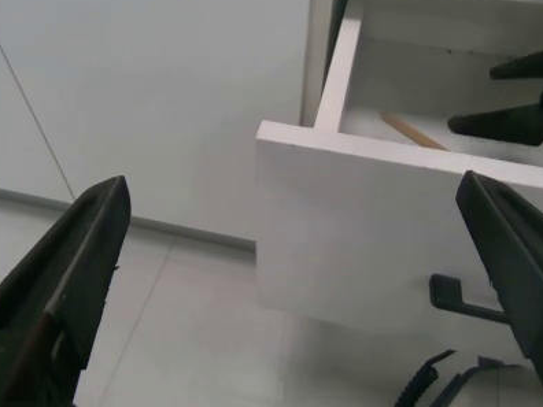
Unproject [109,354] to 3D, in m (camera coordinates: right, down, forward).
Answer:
(-0.250, 0.232, 0.674)

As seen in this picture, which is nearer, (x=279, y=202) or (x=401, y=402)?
(x=279, y=202)

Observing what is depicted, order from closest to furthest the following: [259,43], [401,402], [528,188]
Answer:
[528,188] < [259,43] < [401,402]

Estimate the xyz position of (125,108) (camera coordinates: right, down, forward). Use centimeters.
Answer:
(-18.1, -11.7, 54.9)

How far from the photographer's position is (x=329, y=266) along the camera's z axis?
0.31 meters

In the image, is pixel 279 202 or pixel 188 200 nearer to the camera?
pixel 279 202

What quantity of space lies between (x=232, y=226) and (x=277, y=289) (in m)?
0.34

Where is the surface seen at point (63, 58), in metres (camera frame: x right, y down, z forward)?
(-0.241, -0.169, 0.511)

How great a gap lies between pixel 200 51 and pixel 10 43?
23.4 cm

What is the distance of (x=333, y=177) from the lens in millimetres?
244

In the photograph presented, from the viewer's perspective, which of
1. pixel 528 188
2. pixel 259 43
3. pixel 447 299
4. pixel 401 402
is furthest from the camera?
pixel 401 402

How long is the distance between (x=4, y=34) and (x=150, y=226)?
1.311ft

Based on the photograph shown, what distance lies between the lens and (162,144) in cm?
58.3

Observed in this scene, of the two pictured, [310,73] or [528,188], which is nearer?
[528,188]

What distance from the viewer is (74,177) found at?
0.67 m

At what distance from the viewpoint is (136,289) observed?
746 millimetres

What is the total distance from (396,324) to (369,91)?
0.30 meters

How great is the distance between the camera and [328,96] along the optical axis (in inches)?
14.80

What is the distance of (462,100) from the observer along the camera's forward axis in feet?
1.74

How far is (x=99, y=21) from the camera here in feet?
1.53

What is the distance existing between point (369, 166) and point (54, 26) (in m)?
0.42

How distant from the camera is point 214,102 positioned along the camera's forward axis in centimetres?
51.6

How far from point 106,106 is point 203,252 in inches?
13.13
